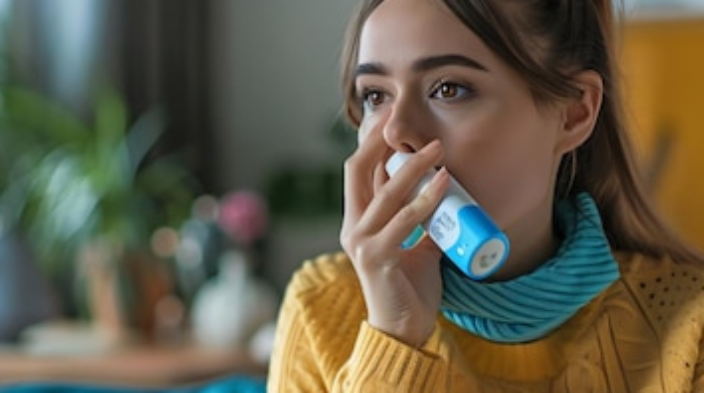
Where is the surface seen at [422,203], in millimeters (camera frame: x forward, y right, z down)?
(1178, 55, 5)

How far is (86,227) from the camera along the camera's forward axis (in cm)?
372

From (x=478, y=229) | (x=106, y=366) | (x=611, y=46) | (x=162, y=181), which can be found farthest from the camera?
(x=162, y=181)

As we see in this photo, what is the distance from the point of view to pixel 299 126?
16.6 feet

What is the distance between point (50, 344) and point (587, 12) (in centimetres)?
208

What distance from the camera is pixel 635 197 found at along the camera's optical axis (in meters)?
1.41

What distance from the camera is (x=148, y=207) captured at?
13.4 feet

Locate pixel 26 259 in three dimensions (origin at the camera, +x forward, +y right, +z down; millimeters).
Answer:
(3138, -675, 130)

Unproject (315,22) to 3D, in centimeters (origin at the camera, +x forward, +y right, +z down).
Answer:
(505, -12, -58)

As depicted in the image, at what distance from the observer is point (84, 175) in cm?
376

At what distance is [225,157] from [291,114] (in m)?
0.27

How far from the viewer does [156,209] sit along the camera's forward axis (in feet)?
14.5

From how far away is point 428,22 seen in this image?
1.24 meters

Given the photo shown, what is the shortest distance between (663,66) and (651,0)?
1.20ft

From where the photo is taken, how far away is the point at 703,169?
458 cm

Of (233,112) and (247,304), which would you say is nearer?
(247,304)

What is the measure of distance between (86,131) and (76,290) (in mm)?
429

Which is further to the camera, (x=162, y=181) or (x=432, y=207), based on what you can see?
(x=162, y=181)

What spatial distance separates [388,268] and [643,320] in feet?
0.85

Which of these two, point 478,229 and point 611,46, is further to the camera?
point 611,46

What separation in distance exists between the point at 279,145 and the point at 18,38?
1128 mm

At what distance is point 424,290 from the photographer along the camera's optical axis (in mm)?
1253

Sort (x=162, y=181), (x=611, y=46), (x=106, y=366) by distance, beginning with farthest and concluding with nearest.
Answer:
(x=162, y=181)
(x=106, y=366)
(x=611, y=46)
